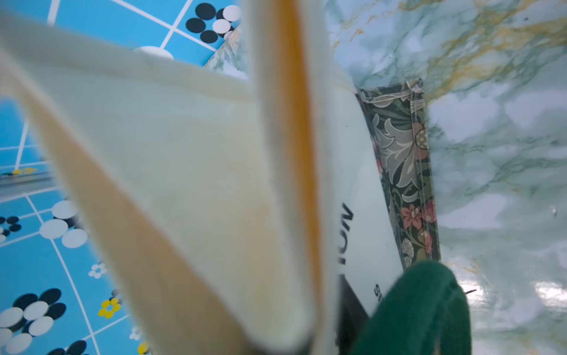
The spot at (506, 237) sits 18 cm from the camera.
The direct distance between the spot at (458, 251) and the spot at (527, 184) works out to 8 cm.
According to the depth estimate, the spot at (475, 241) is 19 cm from the camera.
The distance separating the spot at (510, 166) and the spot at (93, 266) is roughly 88 cm.
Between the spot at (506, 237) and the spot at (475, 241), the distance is 2 cm.
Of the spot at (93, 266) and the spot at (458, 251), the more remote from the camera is the spot at (93, 266).
